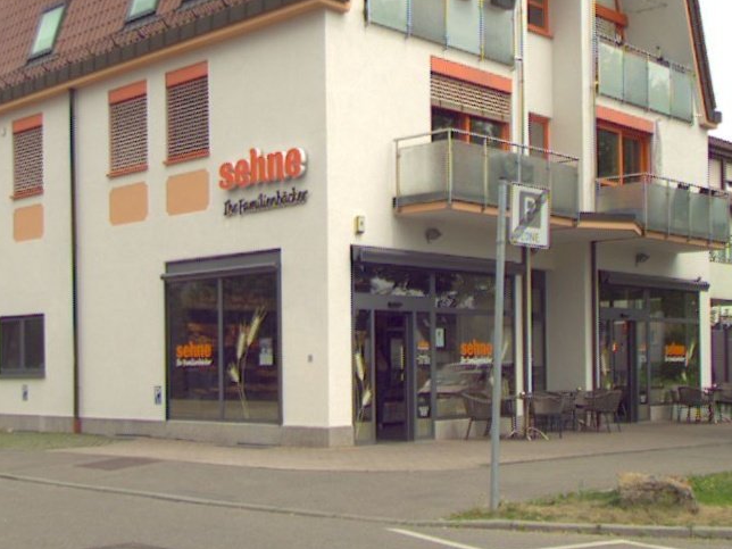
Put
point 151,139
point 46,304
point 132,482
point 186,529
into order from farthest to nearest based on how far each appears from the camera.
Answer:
point 46,304
point 151,139
point 132,482
point 186,529

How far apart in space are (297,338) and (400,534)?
8378 millimetres

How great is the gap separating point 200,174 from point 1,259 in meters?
6.78

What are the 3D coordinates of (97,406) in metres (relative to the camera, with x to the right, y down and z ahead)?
(-5.24, 2.47, 21.45)

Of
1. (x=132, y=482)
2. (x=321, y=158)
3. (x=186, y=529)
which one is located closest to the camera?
(x=186, y=529)

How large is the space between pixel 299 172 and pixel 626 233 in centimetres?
826

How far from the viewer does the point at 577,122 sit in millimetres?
23613

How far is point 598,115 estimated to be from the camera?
23836mm

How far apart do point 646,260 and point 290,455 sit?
38.8 feet

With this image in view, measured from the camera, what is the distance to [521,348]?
21294 millimetres

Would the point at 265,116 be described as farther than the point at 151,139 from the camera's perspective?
No

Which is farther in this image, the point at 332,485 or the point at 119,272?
the point at 119,272

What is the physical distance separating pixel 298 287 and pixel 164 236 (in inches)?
140

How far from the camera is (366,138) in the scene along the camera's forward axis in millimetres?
18344

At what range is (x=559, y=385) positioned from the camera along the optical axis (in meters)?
23.5

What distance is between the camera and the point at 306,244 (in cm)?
1786

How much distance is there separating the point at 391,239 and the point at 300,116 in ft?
7.96

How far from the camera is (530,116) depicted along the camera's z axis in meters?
21.9

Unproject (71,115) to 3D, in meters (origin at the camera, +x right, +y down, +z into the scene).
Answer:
(-5.90, -3.06, 22.24)

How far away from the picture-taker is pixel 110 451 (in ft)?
55.4

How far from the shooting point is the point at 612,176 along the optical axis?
24432mm

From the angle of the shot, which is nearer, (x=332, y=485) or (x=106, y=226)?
(x=332, y=485)

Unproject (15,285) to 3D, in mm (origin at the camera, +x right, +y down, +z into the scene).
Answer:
(-7492, 215, 23526)
